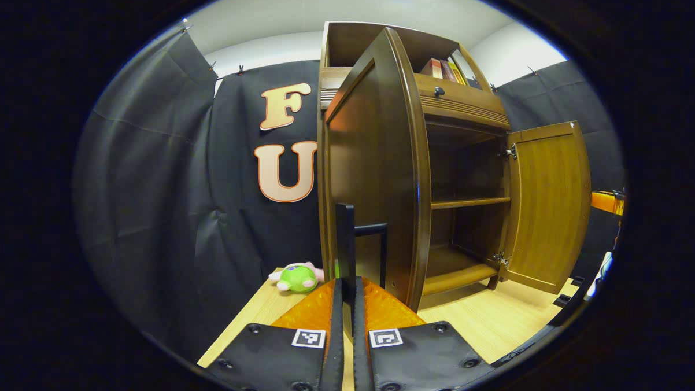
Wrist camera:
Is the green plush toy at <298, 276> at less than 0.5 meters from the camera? No.
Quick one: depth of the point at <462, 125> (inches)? It's 15.5 inches away.
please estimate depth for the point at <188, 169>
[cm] 58.7 centimeters, roughly.
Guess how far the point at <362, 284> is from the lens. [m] The point at <362, 284> sits about 0.114 meters away.
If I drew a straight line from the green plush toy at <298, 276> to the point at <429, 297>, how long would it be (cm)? About 47.1 centimeters apart.
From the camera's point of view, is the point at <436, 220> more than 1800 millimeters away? No.
